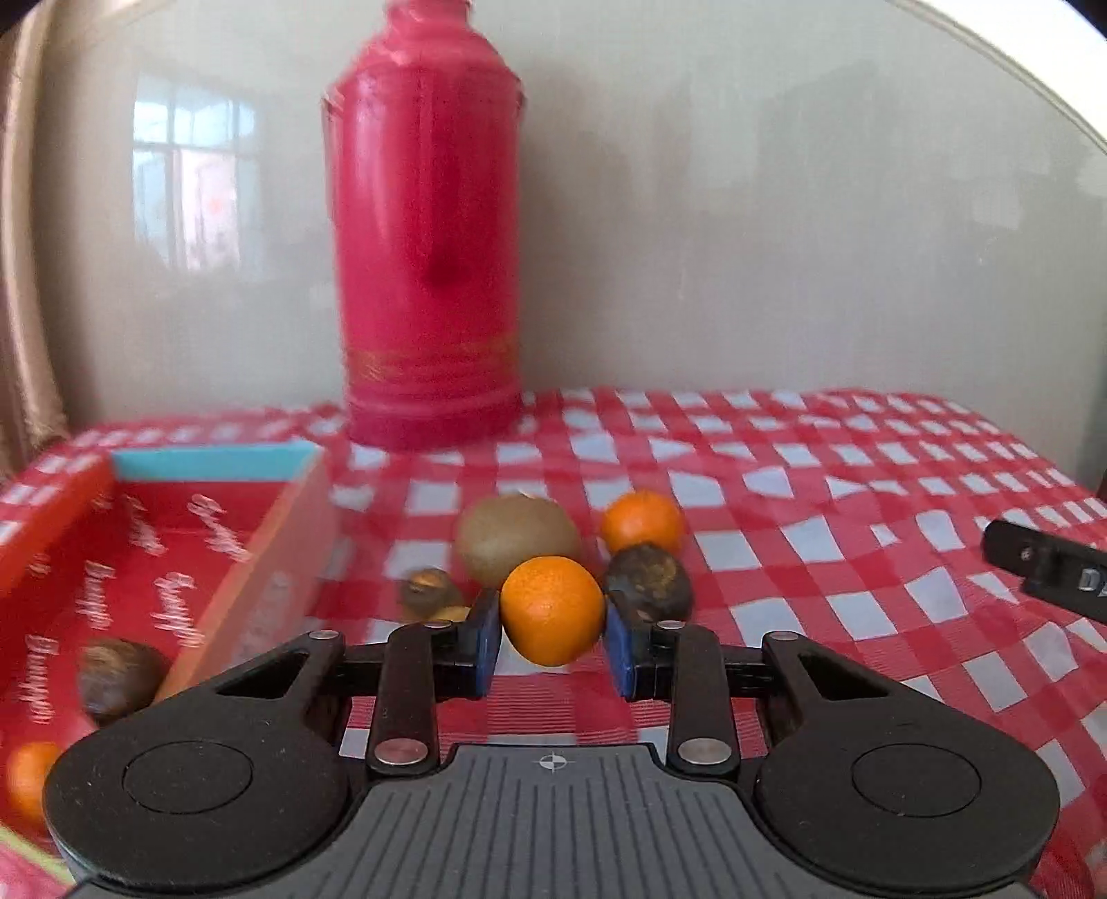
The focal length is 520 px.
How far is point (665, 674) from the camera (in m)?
0.096
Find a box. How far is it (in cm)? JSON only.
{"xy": [198, 554], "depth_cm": 24.9}
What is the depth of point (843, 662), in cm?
8.0
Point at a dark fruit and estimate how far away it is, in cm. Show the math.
Pixel: (643, 572)
Edges: (614, 556), (691, 611)
Apparent span = √((691 - 614)² + (611 - 556)²) = 95 px
Real span ≈ 4.2 cm
Distance from the camera = focal length · real span / apparent span = 520 · 4.2 / 95 = 23.0 cm
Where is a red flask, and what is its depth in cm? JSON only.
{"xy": [421, 126], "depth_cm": 24.1}
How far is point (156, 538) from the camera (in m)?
0.258
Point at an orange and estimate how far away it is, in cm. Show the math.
Pixel: (551, 604)
Edges: (507, 634), (597, 584)
Apparent span = √((597 - 507)² + (634 - 584)²) = 103 px
Real span ≈ 2.6 cm
Distance from the camera = focal length · real span / apparent span = 520 · 2.6 / 103 = 13.1 cm
